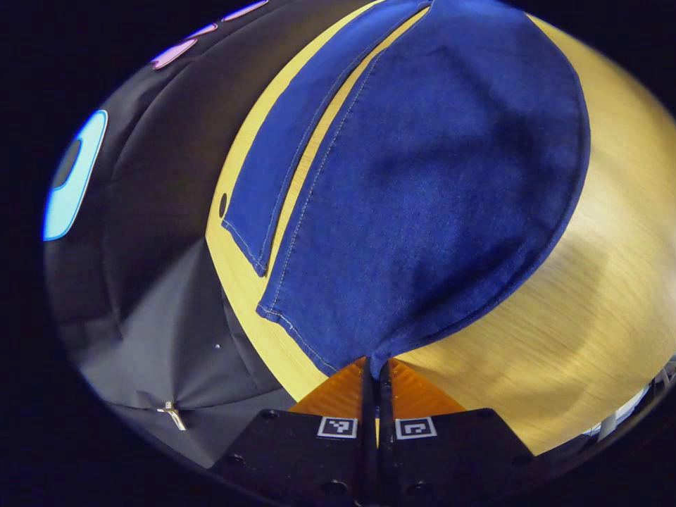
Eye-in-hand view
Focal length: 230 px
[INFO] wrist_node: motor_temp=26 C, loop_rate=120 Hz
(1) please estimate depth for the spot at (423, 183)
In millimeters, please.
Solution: 112
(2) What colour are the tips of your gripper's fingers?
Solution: The tips of my gripper's fingers are orange.
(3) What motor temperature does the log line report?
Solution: 26 C
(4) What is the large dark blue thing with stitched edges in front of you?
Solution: A piece of fabric or a garment
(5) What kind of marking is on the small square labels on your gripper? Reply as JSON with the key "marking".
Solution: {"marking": "black and white fiducial marker pattern"}
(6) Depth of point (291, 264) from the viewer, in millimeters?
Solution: 213
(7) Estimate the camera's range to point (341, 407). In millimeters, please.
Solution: 75
